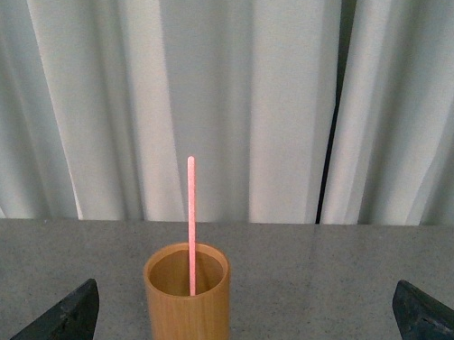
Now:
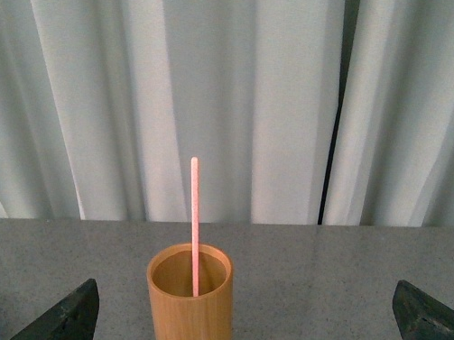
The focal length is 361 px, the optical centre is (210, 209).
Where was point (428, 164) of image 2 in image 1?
[425, 162]
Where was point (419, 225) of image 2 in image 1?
[417, 223]
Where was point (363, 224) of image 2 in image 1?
[361, 222]
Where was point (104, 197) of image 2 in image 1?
[101, 197]
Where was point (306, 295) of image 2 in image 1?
[304, 294]
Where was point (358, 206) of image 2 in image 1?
[356, 204]
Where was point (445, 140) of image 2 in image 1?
[442, 138]
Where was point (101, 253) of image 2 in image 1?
[99, 253]
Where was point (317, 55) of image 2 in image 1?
[314, 54]
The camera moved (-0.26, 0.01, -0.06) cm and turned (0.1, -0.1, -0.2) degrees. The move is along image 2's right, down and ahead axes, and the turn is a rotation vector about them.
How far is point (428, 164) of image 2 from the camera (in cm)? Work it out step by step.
Same point in image 1: (425, 162)
Lens distortion: small
Without the rotation = (425, 162) rotated by (-0.1, 0.1, 0.2) degrees = (426, 163)
Disparity in x = 426 - 428 = -2 px, too small to triangulate
Estimated depth ≈ 56.9 cm
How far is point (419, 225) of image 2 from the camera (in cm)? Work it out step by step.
Same point in image 1: (417, 223)
Lens distortion: small
Without the rotation = (417, 223) rotated by (-0.1, 0.1, 0.2) degrees = (418, 224)
Disparity in x = 418 - 419 = -1 px, too small to triangulate
Estimated depth ≈ 63.8 cm
